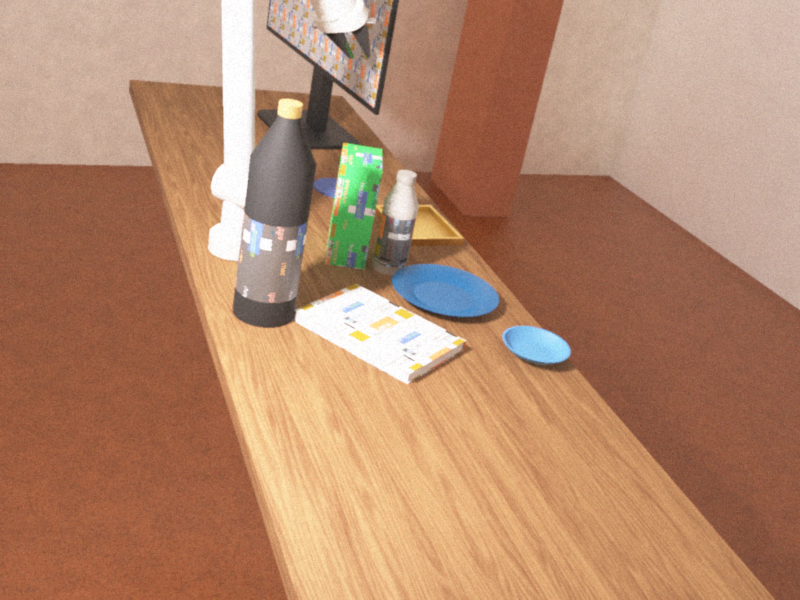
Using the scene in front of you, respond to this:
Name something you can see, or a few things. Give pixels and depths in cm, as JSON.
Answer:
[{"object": "bowl", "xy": [536, 345], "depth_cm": 144.5}, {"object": "box", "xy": [354, 206], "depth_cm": 151.9}]

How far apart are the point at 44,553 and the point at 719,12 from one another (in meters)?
3.57

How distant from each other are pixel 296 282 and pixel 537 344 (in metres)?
0.37

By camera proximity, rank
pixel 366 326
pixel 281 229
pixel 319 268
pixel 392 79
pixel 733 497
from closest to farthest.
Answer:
1. pixel 281 229
2. pixel 366 326
3. pixel 319 268
4. pixel 733 497
5. pixel 392 79

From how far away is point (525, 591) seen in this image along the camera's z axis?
38.96 inches

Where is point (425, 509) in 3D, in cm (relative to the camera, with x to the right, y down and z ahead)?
(2.8, 23.1, 107.4)

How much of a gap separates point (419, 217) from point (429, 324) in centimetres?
42.8

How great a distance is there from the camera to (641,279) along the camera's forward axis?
12.823 feet

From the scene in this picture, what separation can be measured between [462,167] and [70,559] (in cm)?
257.5

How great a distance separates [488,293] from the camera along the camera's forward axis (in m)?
1.55

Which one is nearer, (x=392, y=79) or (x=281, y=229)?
(x=281, y=229)

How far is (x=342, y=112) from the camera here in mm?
2287

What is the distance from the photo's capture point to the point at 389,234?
1.54 m

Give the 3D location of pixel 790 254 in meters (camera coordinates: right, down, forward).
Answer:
(1.589, -0.185, 3.959)

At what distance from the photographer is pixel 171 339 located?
2.89 m

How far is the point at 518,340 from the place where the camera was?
1446mm

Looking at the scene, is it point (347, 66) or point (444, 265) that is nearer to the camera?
point (444, 265)

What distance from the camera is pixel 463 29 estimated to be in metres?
4.15
